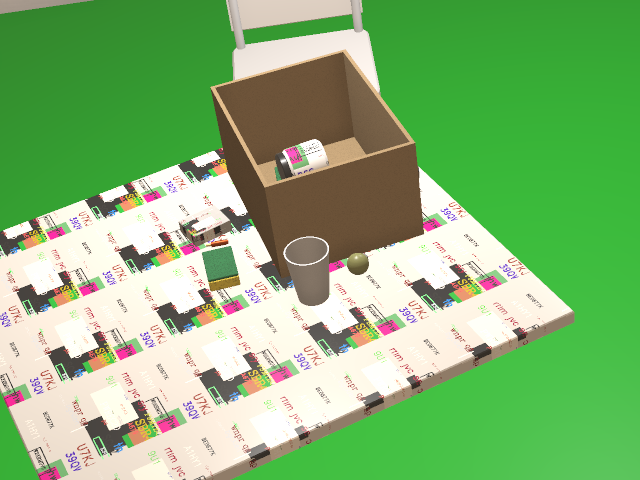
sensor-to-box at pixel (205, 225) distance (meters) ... 2.7
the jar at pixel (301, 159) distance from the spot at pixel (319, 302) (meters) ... 0.3
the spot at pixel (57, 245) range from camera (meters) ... 2.7
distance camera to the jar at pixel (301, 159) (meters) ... 2.7
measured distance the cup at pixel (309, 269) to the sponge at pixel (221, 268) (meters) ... 0.2
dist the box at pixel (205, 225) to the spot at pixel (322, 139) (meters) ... 0.4
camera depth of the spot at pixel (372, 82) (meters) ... 4.0
